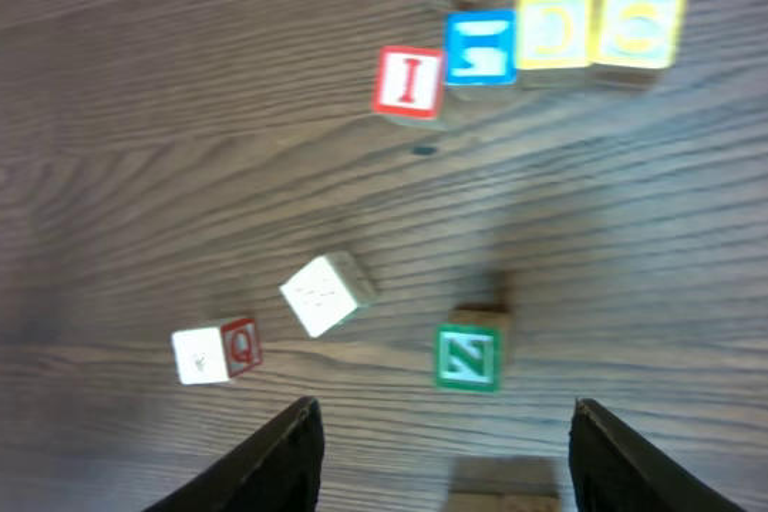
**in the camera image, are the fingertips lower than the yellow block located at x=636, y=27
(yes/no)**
Yes.

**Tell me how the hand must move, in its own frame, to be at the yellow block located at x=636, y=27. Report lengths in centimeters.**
The gripper should go 7.3 centimeters right, 7.7 centimeters up and 12.5 centimeters forward.

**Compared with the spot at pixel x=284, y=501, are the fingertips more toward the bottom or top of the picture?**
The fingertips are nearer the top of the picture than the spot at pixel x=284, y=501.

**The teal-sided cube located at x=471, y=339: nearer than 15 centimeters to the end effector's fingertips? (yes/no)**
yes

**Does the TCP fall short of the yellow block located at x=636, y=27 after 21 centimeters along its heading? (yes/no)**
no

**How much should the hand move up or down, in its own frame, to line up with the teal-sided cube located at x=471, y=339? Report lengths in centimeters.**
Move 4.8 centimeters down.

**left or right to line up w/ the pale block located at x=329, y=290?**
Looks like left.

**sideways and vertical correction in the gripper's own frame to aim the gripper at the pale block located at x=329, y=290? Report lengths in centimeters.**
To line the gripper up with the pale block located at x=329, y=290 in its own frame, it should move 5.6 centimeters left and 3.7 centimeters down.

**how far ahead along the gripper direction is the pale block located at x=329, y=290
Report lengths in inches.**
About 4.8 inches.

